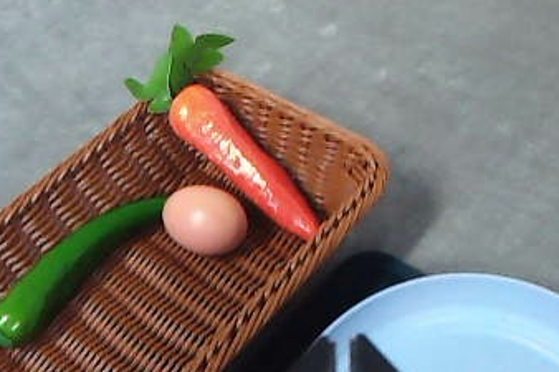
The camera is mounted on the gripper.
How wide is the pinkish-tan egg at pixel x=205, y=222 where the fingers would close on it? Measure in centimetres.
5.4 centimetres

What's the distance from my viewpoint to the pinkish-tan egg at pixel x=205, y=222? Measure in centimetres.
46.7 centimetres

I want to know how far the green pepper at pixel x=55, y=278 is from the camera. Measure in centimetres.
46.5 centimetres

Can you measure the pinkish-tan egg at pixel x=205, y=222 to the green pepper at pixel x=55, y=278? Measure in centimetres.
9.9 centimetres

